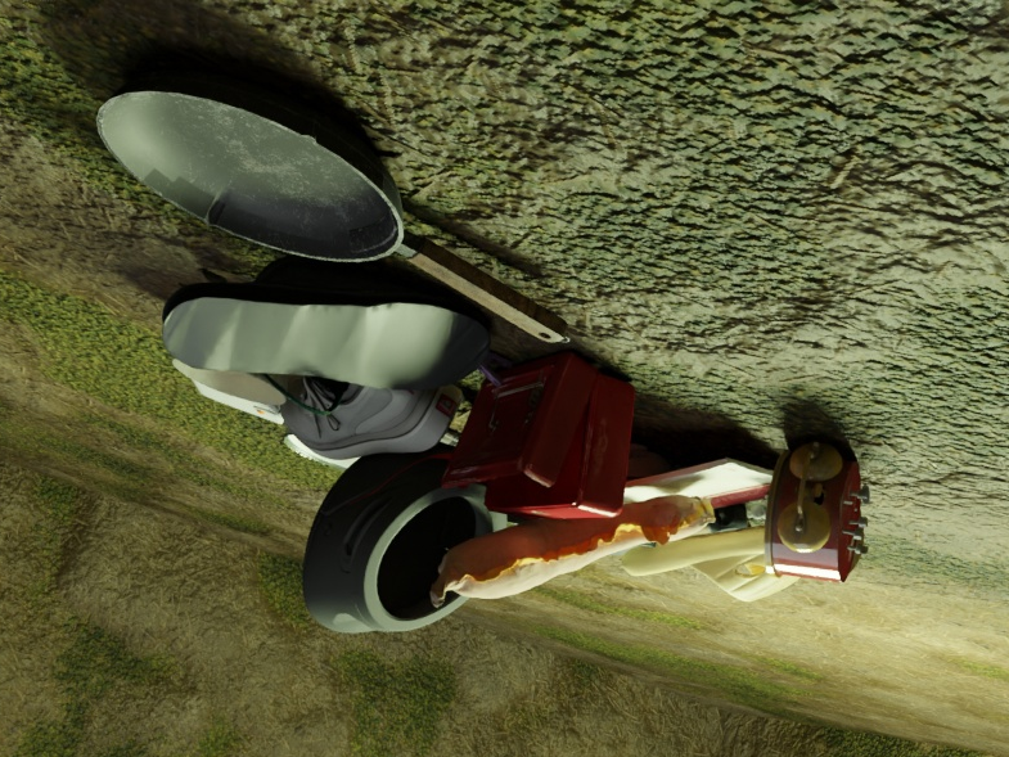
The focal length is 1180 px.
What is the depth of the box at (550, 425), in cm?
105.9
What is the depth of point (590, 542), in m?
1.067
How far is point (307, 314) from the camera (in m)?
0.920
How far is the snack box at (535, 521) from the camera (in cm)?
124.6
